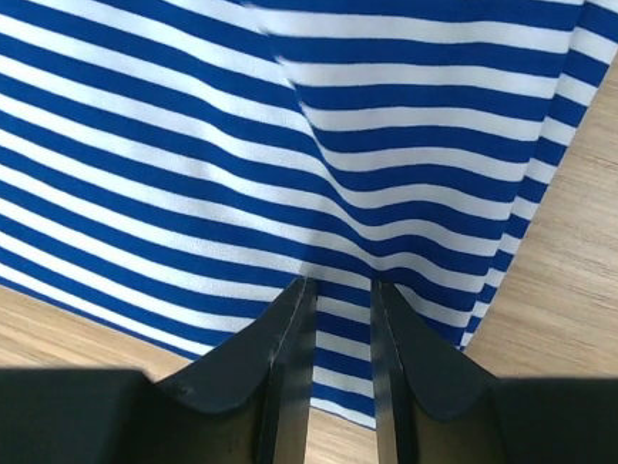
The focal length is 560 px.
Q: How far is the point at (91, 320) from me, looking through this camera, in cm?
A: 18
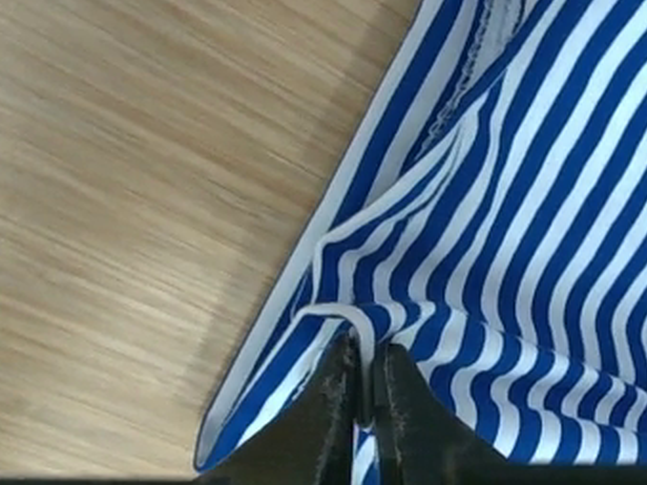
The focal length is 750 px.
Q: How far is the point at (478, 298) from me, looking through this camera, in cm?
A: 18
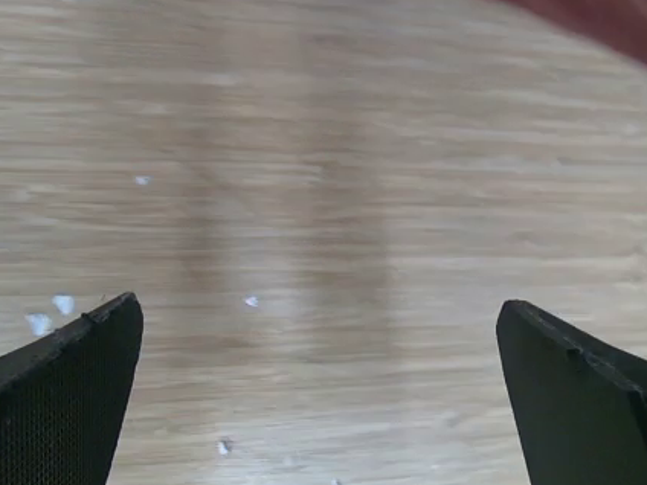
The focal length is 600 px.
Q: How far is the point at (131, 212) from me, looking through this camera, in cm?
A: 22
